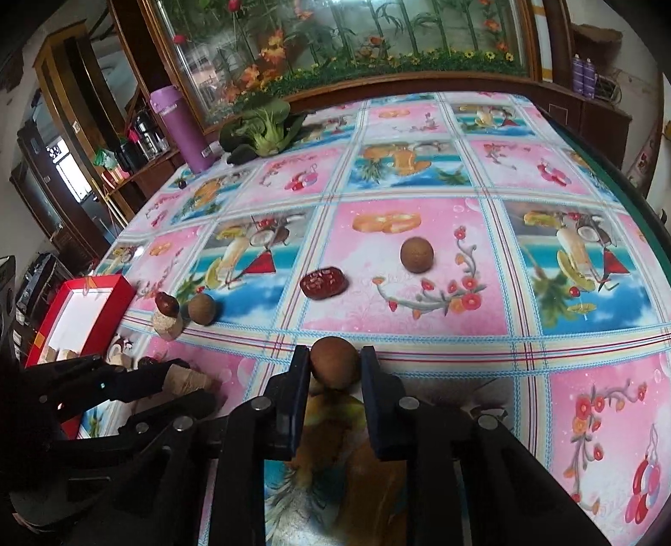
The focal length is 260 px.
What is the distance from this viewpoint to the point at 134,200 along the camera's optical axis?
1637 millimetres

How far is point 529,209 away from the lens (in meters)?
0.17

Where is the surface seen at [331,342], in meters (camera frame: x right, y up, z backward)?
(-0.002, -0.031, -0.114)

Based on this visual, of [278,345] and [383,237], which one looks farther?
[383,237]

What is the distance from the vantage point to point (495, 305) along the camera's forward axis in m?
0.13

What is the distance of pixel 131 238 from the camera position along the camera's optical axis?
367 millimetres

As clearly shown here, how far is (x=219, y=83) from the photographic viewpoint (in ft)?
3.45

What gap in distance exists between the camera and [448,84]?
0.85 m

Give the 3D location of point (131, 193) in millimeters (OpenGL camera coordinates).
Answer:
(-1669, 675, -1599)

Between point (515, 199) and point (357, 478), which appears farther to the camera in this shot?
point (515, 199)

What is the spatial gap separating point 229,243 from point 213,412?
0.16m

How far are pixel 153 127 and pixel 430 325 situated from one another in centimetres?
203.6

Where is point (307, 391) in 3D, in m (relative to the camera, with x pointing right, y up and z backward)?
(-0.011, -0.045, -0.093)

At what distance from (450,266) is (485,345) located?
0.06 m

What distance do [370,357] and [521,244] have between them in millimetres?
140

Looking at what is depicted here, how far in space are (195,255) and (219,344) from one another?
132 mm

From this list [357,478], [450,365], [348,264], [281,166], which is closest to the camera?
[357,478]

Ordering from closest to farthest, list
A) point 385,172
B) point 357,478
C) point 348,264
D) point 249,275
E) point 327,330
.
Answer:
1. point 357,478
2. point 327,330
3. point 348,264
4. point 249,275
5. point 385,172

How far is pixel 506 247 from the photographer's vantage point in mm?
155

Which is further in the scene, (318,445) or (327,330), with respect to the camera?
(327,330)

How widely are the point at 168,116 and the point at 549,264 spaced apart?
2.056ft

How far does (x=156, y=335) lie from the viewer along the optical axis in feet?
0.62

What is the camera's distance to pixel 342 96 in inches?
39.27
